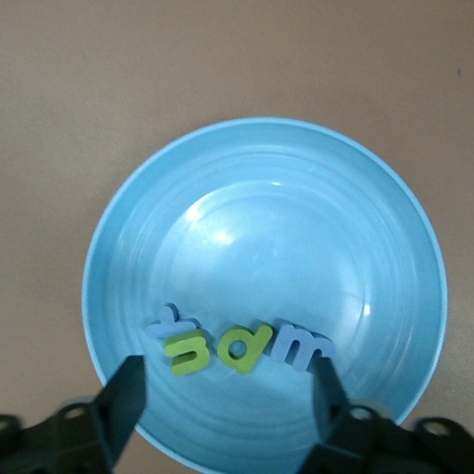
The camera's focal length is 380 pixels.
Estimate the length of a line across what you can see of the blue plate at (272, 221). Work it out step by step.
Physical span ≈ 19.8 cm
Edges: (97, 372), (425, 214)
Span in pixels = √((425 − 97)² + (372 − 214)²) = 364 px
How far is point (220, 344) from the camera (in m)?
0.22
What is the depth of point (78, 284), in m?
0.23
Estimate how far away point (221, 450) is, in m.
0.21
